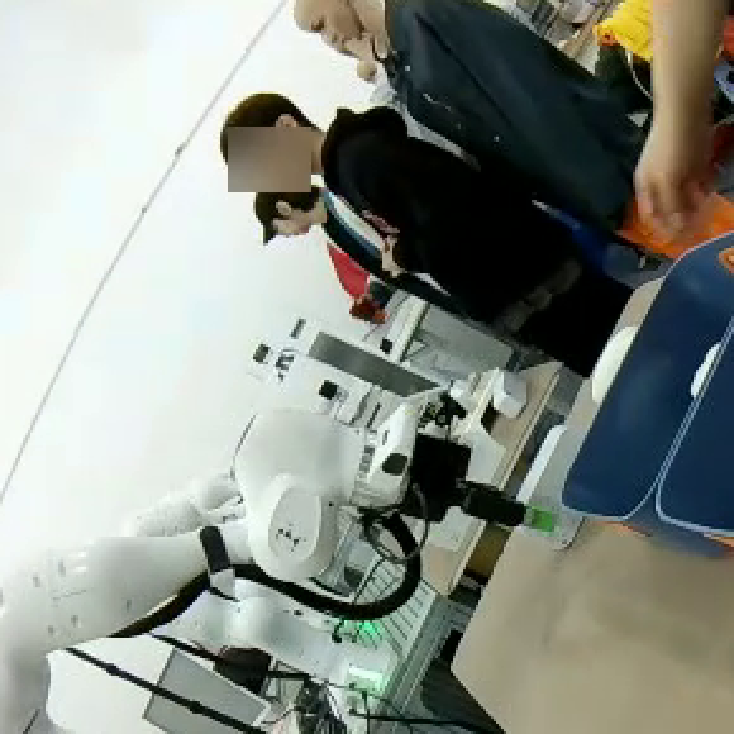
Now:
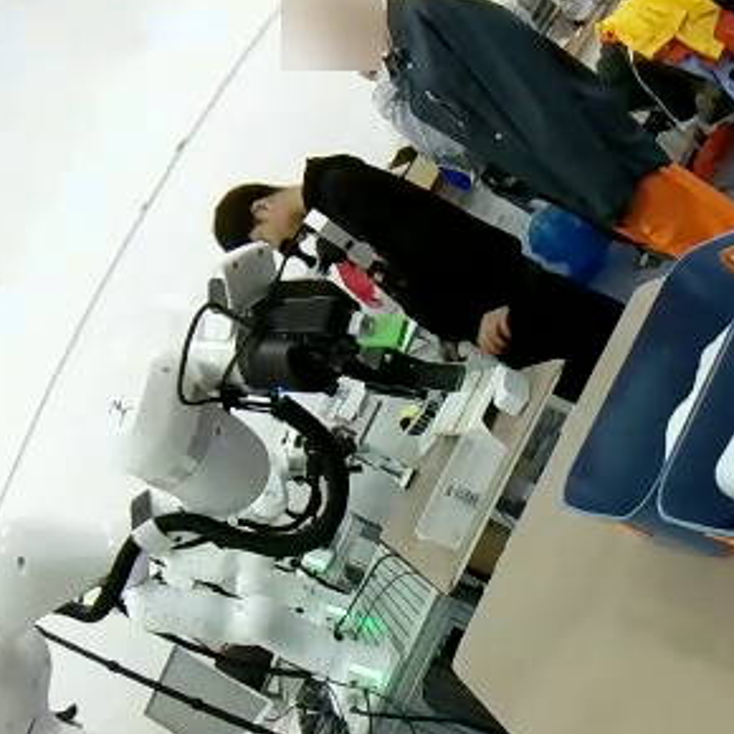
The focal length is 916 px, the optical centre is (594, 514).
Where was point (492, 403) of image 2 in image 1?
[490, 406]
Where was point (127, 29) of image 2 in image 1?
[126, 31]
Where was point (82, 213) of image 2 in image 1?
[81, 216]
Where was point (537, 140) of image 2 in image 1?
[535, 142]
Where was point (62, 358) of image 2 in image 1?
[60, 360]
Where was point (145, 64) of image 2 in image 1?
[144, 66]
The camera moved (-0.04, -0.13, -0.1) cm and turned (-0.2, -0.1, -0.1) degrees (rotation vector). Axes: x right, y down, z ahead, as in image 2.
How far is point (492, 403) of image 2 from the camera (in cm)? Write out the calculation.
In image 1: (490, 406)
Lens distortion: small
Corrected for the turn = (490, 406) rotated by (0.2, 0.1, 0.1) degrees = (492, 403)
Parallax in x = 492 − 492 = 0 px, too small to triangulate
Depth ≈ 251.9 cm
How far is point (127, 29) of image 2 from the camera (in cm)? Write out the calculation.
In image 1: (126, 31)
Lens distortion: too large to triangulate
Depth ≈ 380.7 cm
